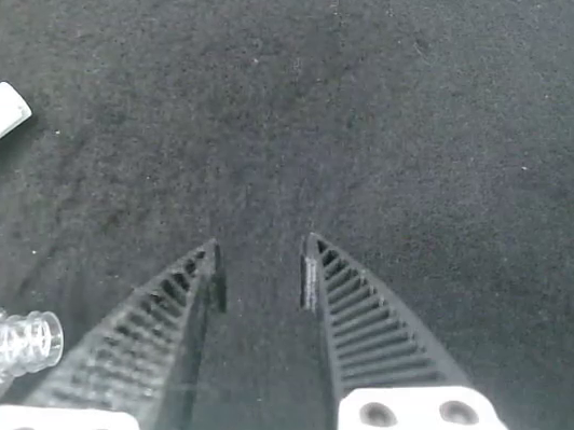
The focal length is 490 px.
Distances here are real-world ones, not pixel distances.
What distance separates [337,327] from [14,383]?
0.135 meters

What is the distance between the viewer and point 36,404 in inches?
3.31

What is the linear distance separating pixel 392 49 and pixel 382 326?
15.4cm

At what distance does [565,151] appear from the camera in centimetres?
20.3

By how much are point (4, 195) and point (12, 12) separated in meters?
0.098

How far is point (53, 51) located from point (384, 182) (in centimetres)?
16.5

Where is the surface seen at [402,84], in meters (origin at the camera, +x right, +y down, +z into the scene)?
(0.052, -0.058, 0.215)

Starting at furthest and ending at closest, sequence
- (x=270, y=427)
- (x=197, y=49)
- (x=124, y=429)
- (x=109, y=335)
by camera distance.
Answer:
(x=197, y=49), (x=270, y=427), (x=109, y=335), (x=124, y=429)

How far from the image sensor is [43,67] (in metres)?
0.224

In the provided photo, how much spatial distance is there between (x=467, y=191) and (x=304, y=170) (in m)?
0.067

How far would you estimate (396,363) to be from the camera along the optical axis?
0.099 meters

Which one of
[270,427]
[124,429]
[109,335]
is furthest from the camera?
[270,427]

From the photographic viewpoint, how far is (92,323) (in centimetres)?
18.5

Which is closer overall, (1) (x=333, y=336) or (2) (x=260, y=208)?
(1) (x=333, y=336)

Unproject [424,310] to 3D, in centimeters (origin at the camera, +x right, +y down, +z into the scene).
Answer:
(5.1, 3.6, 18.4)

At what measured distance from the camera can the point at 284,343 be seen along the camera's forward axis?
181 mm

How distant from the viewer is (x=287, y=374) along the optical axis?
7.00 inches

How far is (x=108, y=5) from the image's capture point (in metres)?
0.234

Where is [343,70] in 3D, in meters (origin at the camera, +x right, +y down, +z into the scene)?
(0.026, -0.065, 0.219)

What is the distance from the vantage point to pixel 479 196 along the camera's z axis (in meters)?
0.198

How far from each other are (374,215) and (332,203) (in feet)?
0.057

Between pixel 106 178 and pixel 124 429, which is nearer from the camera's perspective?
pixel 124 429
